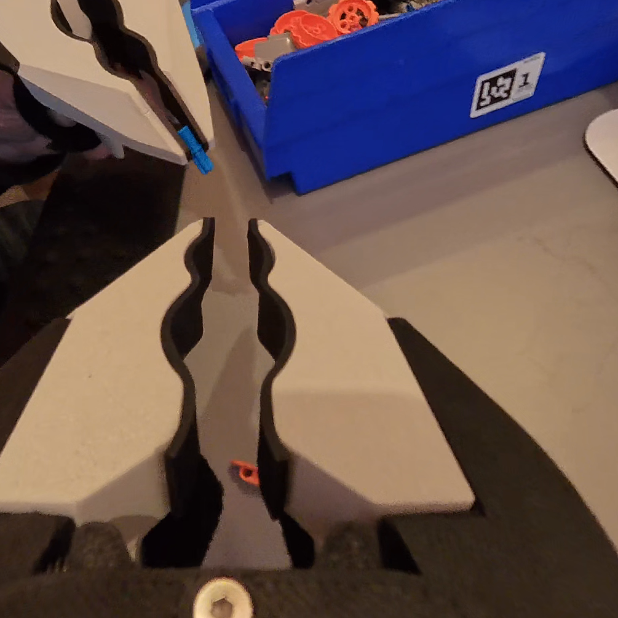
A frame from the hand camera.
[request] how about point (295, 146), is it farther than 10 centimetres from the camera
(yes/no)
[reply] yes
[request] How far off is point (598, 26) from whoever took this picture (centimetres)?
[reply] 29.4 centimetres
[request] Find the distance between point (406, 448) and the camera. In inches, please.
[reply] 3.0 inches
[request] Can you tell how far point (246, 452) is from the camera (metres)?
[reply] 0.234 metres
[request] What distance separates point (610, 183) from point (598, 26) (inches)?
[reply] 3.5 inches
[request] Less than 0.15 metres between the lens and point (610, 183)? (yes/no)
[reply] no
